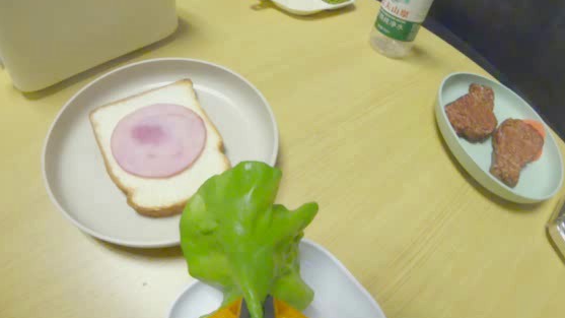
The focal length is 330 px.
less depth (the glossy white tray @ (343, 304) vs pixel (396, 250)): the glossy white tray @ (343, 304)
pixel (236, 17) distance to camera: 445 millimeters
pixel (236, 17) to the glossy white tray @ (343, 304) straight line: 438 millimeters
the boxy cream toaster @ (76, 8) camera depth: 252 millimeters
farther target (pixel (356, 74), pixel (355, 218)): pixel (356, 74)
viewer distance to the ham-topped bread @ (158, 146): 256 millimeters
